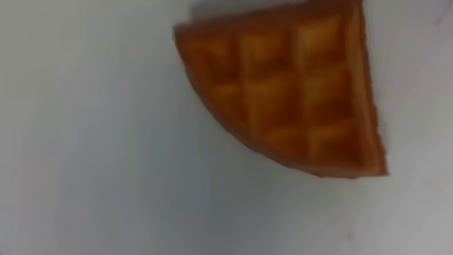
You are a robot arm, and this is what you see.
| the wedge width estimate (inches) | 2.8 |
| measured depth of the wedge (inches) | 9.1 |
